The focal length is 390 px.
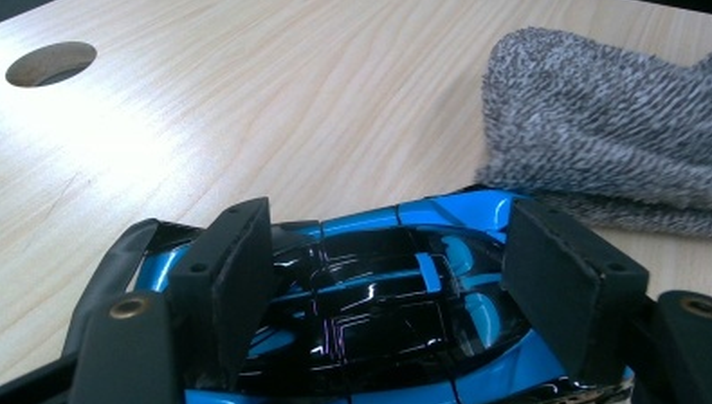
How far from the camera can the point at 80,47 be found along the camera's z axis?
0.816 ft

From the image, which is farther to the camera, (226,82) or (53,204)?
(226,82)

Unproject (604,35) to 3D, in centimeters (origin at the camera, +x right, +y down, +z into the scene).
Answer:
(15.1, -10.1, 23.7)

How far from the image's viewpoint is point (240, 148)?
0.182m

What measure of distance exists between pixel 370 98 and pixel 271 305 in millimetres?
141

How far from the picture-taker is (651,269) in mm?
137

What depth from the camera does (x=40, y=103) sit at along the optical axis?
0.209 meters

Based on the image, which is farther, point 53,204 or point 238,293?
point 53,204

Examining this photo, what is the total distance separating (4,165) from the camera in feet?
0.588

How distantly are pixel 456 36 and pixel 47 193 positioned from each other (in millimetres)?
231

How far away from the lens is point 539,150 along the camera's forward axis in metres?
0.126

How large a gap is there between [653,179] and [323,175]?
0.389 feet

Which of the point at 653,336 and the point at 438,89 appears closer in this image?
the point at 653,336

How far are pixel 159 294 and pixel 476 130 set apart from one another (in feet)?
0.521

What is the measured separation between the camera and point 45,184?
0.170m

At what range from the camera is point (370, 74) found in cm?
21.8

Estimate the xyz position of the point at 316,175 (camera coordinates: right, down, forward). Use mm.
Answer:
(-17, -11, 170)
